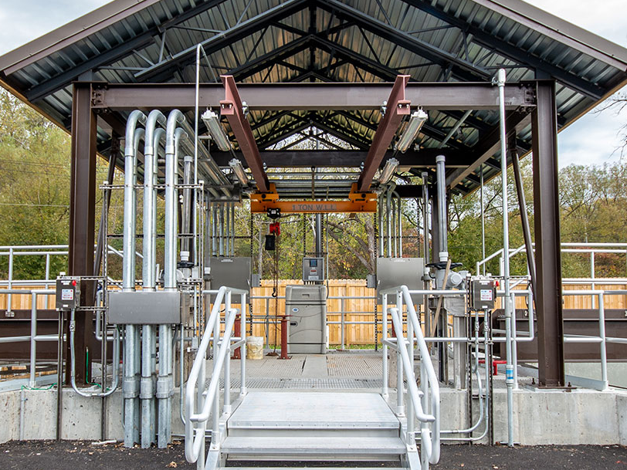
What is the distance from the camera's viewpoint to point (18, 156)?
31.2 m

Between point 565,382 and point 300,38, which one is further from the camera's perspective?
point 300,38

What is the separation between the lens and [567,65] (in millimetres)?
8633

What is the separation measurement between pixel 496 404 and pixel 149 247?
4423 millimetres

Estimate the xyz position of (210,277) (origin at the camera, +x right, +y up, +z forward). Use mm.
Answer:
(-1911, -783, 12193)

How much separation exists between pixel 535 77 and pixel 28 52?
6444 mm

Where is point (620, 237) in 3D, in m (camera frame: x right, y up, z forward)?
(14.60, -0.10, 31.25)

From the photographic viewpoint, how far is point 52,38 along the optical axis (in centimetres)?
803

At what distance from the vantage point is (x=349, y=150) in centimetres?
1186

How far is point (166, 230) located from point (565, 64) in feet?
18.3

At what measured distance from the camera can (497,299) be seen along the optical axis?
8.68m

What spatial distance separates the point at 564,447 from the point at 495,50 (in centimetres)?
498

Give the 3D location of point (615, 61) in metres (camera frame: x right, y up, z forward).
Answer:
(3.71, 2.14, 8.06)

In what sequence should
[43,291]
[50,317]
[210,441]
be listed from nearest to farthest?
[210,441]
[43,291]
[50,317]

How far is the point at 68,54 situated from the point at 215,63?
2768 mm

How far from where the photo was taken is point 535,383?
26.8 feet

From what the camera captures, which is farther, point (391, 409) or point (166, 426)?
point (166, 426)

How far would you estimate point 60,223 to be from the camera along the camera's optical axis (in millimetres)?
28498

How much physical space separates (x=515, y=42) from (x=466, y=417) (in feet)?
16.0

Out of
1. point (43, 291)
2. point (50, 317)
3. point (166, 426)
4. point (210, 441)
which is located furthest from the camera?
point (50, 317)

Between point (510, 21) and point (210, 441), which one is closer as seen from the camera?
point (210, 441)

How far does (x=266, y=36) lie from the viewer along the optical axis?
10.9m

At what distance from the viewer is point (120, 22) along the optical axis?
830 centimetres
